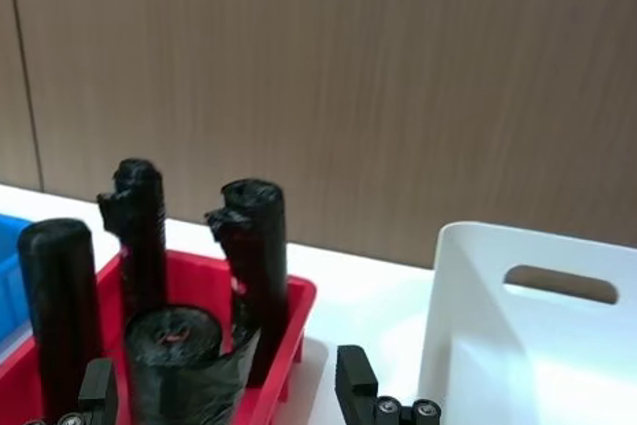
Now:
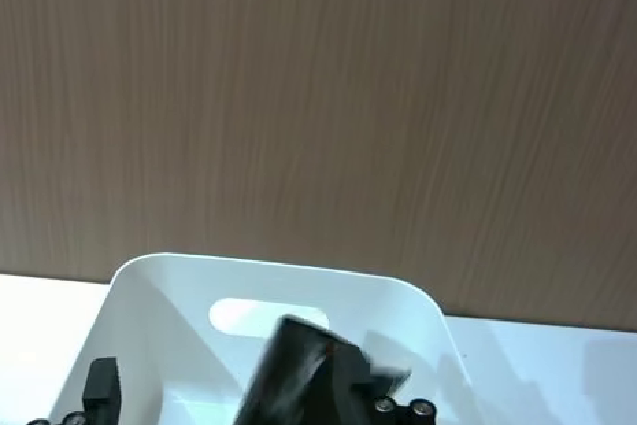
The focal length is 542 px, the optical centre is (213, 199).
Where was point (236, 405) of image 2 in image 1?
[516, 358]
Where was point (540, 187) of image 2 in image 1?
out of view
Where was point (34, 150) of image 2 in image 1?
[341, 146]
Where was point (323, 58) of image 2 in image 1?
[614, 74]
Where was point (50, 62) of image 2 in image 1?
[367, 77]
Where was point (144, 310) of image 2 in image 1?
[450, 267]
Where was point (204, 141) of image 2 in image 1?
[490, 144]
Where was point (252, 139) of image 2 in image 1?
[535, 143]
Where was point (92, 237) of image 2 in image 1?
[375, 221]
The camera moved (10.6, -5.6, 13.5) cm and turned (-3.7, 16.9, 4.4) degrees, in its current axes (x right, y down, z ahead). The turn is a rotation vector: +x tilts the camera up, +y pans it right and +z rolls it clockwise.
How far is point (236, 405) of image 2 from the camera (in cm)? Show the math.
In image 1: (516, 358)
Lens distortion: small
With the camera's turn undone = (516, 358) rotated by (3.7, -16.9, -4.4) degrees = (337, 291)
Parallax in y = 291 - 405 = -114 px
Pixels from centre = 291 - 199 = 92 px
Depth = (focal length × move down - pixels from centre × move ahead) / parallax = (542 × (-5.6) - 92 × 13.5) / (-114) = (-3035.2 - 1242) / (-114) = -4277.2 / (-114) = 37.5 cm
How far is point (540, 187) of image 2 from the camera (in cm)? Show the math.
In image 1: out of view, so can't triangulate
Depth ≈ 42.7 cm
